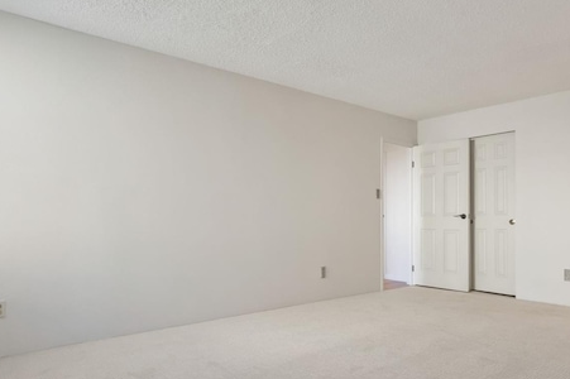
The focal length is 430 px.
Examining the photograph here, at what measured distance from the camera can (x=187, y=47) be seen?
348 centimetres

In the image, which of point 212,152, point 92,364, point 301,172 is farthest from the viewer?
point 301,172

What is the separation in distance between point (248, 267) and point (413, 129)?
11.1 ft

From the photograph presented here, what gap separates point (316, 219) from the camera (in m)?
4.73

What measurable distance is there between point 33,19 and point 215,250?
224cm

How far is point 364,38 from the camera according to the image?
3350 mm

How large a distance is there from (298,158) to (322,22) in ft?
5.75

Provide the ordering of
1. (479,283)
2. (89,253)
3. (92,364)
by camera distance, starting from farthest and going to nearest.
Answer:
1. (479,283)
2. (89,253)
3. (92,364)

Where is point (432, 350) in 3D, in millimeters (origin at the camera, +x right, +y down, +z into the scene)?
(1016, 1113, 2915)

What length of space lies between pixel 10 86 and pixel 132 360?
2000 mm

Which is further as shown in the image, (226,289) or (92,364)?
(226,289)

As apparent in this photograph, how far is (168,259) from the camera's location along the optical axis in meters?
3.51

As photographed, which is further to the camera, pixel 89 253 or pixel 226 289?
pixel 226 289

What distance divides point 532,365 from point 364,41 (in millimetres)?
2523

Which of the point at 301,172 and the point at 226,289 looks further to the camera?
the point at 301,172

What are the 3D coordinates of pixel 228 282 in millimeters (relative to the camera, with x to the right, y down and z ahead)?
(-534, 869, 3898)

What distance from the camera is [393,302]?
4647 mm

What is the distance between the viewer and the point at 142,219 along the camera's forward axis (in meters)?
3.37

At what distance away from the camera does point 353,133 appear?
206 inches

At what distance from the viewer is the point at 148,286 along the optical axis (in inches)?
133

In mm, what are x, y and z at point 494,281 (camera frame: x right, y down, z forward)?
(2573, 1137, 5305)

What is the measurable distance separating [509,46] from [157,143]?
290 centimetres

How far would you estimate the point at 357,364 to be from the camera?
2.61m
